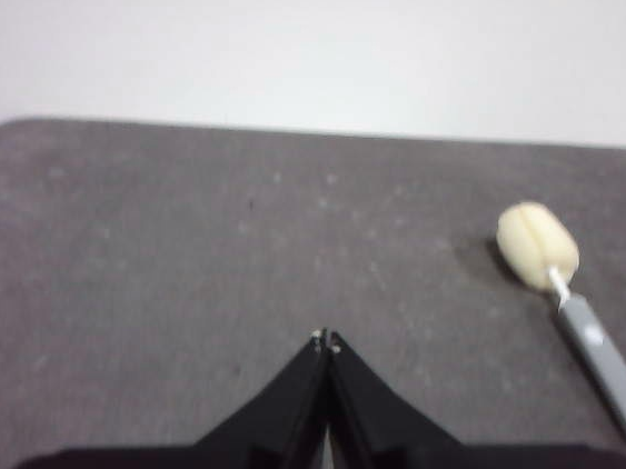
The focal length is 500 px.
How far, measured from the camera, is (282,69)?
28.10 inches

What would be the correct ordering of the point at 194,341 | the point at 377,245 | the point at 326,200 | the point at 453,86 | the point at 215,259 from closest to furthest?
the point at 194,341 → the point at 215,259 → the point at 377,245 → the point at 326,200 → the point at 453,86

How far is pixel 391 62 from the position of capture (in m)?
0.719

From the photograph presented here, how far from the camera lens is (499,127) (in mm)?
775

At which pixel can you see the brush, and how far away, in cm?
[568,302], 36.8 cm

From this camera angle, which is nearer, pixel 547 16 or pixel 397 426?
pixel 397 426

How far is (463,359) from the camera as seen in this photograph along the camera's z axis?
324 mm

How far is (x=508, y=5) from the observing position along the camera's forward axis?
0.695 meters

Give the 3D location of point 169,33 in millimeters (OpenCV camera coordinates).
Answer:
(-190, -266, 685)

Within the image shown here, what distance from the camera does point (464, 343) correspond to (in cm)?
33.8

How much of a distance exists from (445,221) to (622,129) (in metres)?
0.479

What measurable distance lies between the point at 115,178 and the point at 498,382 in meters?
0.432

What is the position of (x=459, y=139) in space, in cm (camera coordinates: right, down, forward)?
(22.4, -14.5, 77.1)

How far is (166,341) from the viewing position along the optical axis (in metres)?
0.322

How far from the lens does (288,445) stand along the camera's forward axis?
0.260ft

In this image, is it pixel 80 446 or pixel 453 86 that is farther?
pixel 453 86

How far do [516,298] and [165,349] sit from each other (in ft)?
0.860

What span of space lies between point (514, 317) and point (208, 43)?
21.20 inches
